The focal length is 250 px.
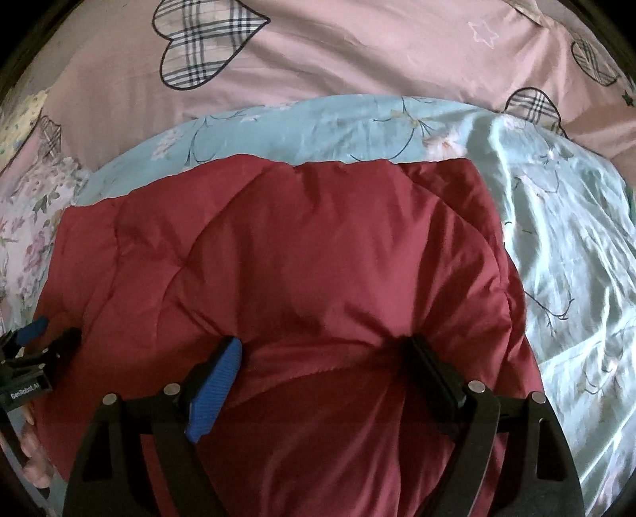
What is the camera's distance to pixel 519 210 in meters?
0.203

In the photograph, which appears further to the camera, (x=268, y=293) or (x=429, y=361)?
(x=268, y=293)

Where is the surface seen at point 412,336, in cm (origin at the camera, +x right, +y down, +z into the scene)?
(4.0, 2.8, 10.1)

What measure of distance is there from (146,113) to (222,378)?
0.493 meters

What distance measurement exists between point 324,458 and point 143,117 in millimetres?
549

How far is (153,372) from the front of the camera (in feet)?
0.318

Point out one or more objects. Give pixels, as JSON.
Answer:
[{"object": "pale blue flowered sheet", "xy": [557, 239]}]

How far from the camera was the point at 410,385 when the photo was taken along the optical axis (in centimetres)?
9.3

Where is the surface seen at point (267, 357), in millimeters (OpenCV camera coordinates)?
(-24, 37, 101)

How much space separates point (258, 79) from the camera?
284 millimetres

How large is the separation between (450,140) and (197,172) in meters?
0.297

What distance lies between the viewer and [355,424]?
8.2 centimetres

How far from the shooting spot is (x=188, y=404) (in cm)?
6.1

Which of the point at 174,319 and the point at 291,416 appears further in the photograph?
the point at 174,319

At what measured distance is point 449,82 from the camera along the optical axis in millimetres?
260

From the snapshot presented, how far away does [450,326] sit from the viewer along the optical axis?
100 millimetres

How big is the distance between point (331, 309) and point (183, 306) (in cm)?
7.8

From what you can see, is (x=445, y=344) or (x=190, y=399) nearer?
(x=190, y=399)
